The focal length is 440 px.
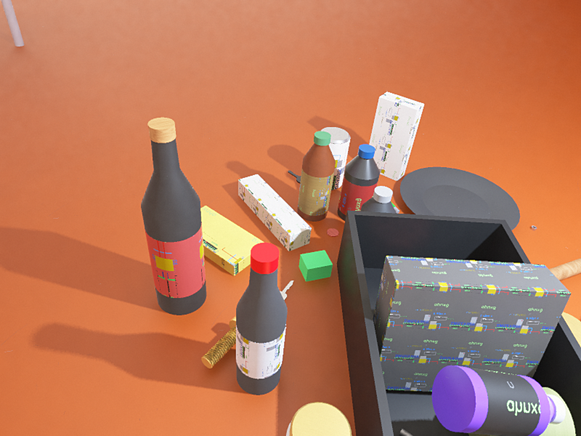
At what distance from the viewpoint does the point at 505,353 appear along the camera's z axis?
0.553 m

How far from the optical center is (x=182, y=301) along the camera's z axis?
647mm

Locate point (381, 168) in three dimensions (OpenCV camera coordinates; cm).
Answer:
(20.9, -11.4, 100.6)

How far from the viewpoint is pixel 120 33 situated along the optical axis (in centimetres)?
163.5

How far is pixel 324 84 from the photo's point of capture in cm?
140.5

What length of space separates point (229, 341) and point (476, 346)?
0.323 meters

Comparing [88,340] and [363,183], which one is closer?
[88,340]

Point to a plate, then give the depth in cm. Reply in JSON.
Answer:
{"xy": [457, 195], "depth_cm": 96.5}

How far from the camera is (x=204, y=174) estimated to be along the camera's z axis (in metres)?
0.961

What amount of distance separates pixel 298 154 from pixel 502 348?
0.648 meters

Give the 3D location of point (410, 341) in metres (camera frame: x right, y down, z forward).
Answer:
(0.148, 0.152, 0.541)

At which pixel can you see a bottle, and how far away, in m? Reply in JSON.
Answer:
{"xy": [261, 324], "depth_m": 0.487}

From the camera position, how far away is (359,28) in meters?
1.923

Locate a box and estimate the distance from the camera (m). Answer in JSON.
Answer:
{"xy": [394, 133], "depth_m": 0.943}

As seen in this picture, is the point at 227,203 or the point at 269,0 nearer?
the point at 227,203

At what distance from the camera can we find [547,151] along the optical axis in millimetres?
1167

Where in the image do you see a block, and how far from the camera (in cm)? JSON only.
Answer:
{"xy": [315, 265], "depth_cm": 72.8}

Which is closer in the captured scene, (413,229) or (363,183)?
(413,229)

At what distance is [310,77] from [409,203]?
71.1cm

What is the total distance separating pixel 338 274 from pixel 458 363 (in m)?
0.253

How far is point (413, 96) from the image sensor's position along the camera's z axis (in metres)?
1.387
